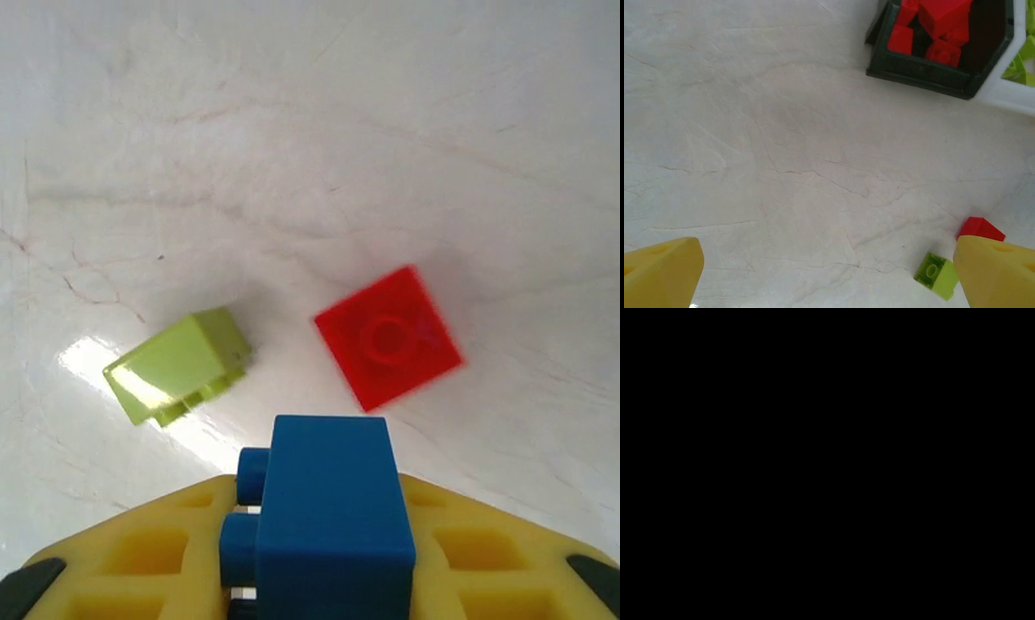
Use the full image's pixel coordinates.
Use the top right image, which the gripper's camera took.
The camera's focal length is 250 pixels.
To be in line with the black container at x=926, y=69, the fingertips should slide 100mm right.
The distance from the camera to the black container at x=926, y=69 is 251mm.
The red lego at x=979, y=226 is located 223mm from the end effector's fingertips.
